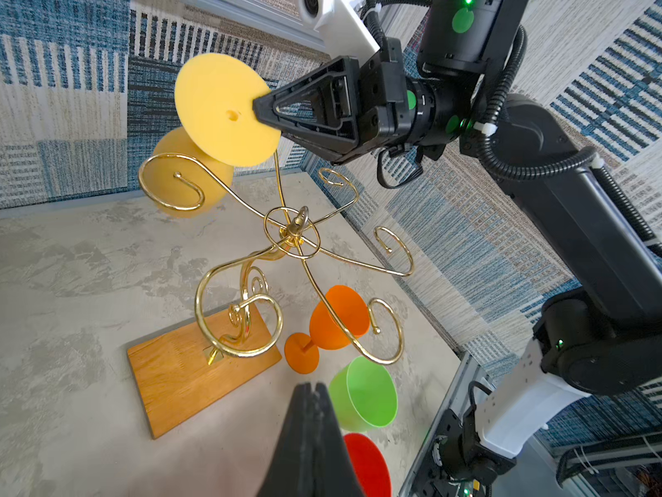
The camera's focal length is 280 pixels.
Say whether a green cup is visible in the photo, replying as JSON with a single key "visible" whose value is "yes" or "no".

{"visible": "yes"}

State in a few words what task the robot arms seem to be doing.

Hanging cups on a rack

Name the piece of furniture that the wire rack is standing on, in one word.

Table

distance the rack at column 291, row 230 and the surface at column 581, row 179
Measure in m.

It's about 0.245 metres.

